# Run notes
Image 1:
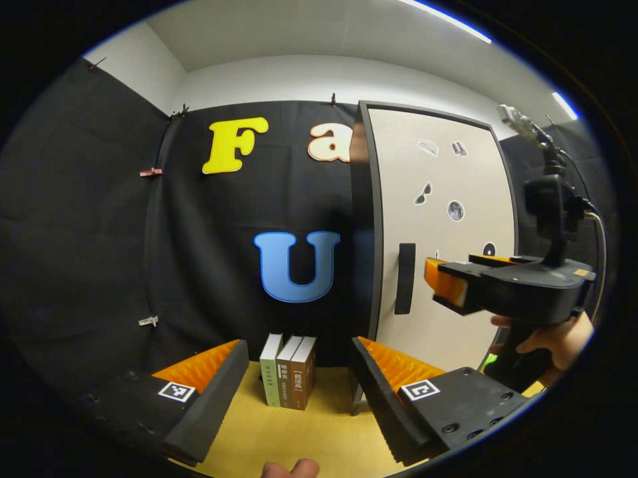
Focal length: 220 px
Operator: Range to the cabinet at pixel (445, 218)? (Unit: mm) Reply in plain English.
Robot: The cabinet at pixel (445, 218) appears at a camera distance of 376 millimetres.
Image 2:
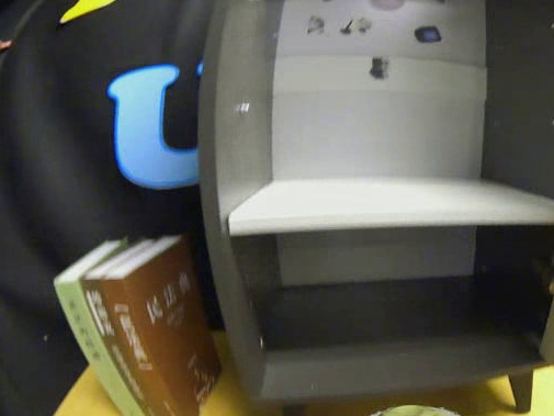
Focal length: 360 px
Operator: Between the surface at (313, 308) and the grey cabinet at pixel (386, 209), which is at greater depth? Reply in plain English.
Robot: Of the surface at (313, 308) and the grey cabinet at pixel (386, 209), the one with the larger depth is the surface at (313, 308).
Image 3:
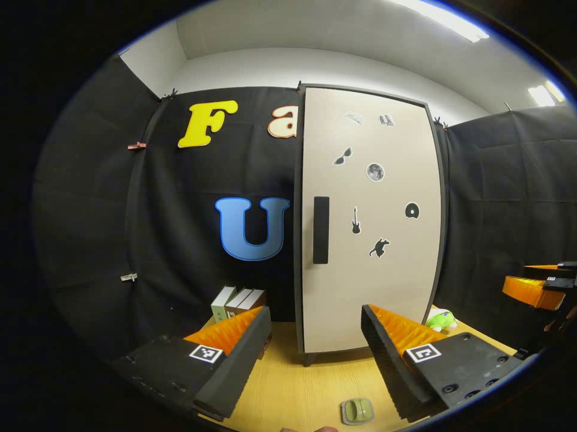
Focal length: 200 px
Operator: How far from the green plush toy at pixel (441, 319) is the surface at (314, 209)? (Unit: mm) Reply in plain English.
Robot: Measured point to point, the surface at (314, 209) and the green plush toy at pixel (441, 319) are 736 millimetres apart.
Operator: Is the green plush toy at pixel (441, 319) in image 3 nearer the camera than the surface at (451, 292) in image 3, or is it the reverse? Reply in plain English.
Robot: Comparing how far the green plush toy at pixel (441, 319) in image 3 and the surface at (451, 292) in image 3 are from the camera, the nearer is the green plush toy at pixel (441, 319) in image 3.
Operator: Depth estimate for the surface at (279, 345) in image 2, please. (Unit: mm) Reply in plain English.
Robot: The distance between the lens and the surface at (279, 345) in image 2 is 404 millimetres.
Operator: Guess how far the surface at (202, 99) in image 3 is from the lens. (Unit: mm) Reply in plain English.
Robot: The surface at (202, 99) in image 3 lies at roughly 807 millimetres from the camera.
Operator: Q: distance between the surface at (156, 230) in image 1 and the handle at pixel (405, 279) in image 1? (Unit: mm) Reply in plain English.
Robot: A string stretched from the surface at (156, 230) in image 1 to the handle at pixel (405, 279) in image 1 would measure 887 millimetres.
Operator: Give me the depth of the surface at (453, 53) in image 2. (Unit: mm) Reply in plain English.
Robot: Relative to the camera, the surface at (453, 53) in image 2 sits at a depth of 520 millimetres.
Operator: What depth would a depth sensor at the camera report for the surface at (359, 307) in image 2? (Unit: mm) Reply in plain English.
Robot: The surface at (359, 307) in image 2 lies at roughly 471 millimetres from the camera.
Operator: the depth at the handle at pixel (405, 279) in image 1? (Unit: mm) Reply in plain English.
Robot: Relative to the camera, the handle at pixel (405, 279) in image 1 sits at a depth of 352 millimetres.
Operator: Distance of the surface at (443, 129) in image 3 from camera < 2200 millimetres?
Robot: yes
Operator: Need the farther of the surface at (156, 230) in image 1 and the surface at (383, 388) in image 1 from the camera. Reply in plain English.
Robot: As for the surface at (156, 230) in image 1 and the surface at (383, 388) in image 1, the farther away is the surface at (156, 230) in image 1.
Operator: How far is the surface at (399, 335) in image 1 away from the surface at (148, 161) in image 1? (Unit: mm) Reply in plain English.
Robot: From the surface at (399, 335) in image 1 to the surface at (148, 161) in image 1 it is 1131 millimetres.
